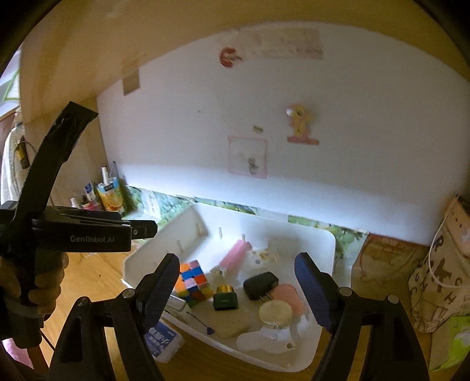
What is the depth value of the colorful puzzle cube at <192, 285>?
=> Around 257 millimeters
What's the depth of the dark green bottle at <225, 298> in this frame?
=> Around 254 millimeters
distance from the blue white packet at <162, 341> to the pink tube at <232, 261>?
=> Around 201 millimeters
